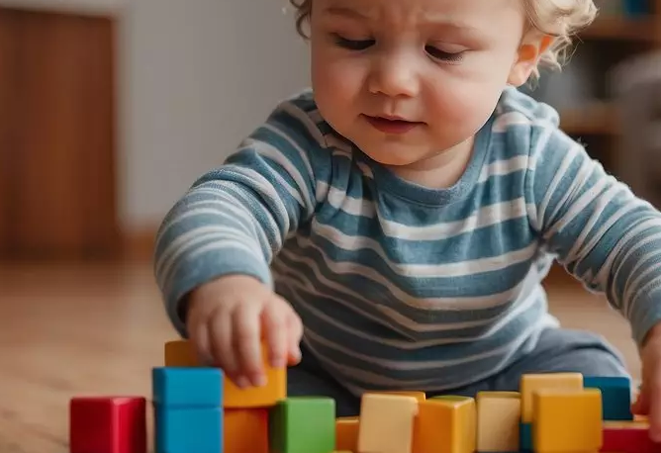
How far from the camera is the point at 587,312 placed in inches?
103

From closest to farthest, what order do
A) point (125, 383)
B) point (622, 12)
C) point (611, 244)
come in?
point (611, 244)
point (125, 383)
point (622, 12)

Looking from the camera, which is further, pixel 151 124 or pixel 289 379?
pixel 151 124

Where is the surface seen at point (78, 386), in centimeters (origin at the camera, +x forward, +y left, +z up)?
(148, 30, -19)

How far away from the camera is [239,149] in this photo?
1037 mm

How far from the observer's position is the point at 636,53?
4.99 metres

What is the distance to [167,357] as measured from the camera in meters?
0.83

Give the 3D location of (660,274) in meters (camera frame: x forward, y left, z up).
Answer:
(0.90, -0.24, -0.04)

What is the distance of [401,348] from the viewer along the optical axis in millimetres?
1105

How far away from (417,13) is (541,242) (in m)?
0.26

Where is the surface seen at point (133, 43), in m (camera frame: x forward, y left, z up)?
(5.23, 0.83, 0.77)

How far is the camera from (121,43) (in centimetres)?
519

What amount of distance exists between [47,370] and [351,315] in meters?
0.67

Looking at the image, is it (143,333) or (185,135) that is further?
(185,135)

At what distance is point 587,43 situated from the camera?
505 cm

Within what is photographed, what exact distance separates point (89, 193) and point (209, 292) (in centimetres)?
434

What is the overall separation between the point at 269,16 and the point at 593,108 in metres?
1.49

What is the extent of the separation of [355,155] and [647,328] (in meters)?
0.30

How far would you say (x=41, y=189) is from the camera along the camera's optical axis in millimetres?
4961

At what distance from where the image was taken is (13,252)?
16.1ft

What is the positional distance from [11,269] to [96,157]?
1046 millimetres

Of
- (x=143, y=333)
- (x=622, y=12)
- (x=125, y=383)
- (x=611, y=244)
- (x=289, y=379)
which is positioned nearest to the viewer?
(x=611, y=244)
